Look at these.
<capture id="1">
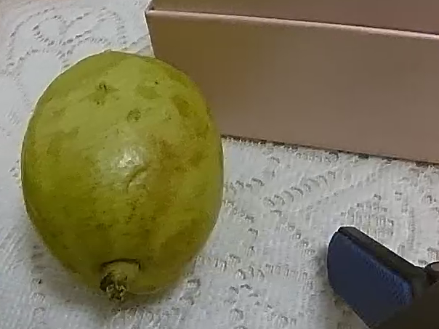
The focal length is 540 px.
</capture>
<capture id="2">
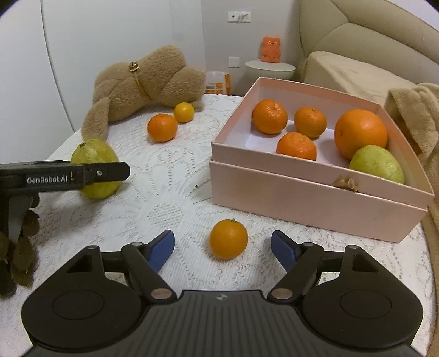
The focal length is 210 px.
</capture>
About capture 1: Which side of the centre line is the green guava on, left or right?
left
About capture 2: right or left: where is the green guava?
right
